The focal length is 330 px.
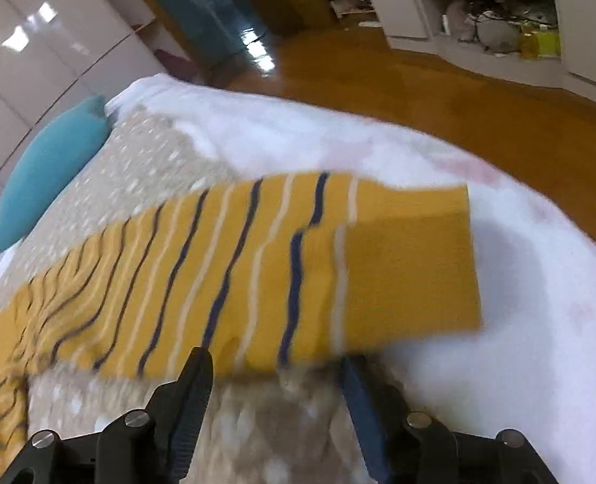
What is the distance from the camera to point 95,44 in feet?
4.774

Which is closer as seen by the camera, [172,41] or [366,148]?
[366,148]

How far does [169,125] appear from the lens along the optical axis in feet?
1.223

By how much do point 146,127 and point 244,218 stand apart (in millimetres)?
342

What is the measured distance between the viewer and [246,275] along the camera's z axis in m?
0.154

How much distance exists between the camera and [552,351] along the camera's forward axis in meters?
0.094

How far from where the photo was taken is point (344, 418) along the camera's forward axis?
11.0 centimetres

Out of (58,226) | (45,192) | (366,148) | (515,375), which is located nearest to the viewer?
(515,375)

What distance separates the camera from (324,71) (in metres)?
1.601

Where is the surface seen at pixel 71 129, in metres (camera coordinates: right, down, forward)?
(-0.484, -0.258, 0.571)

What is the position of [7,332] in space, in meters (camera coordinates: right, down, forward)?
(-0.375, 0.108, 0.294)

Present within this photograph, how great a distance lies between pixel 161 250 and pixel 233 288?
0.078 metres

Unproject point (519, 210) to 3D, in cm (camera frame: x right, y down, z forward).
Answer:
(10.9, -1.8, 13.7)

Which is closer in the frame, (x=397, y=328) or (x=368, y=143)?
(x=397, y=328)

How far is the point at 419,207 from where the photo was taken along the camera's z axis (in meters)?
0.136

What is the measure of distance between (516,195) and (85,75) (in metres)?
2.176

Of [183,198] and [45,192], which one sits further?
[45,192]

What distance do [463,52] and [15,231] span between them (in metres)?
1.576

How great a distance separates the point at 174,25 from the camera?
2132 mm

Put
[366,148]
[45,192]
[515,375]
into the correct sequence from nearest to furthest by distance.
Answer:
[515,375]
[366,148]
[45,192]

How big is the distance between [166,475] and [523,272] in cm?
14.6

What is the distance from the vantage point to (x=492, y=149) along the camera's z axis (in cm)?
81.8

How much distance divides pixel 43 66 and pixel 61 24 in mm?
279
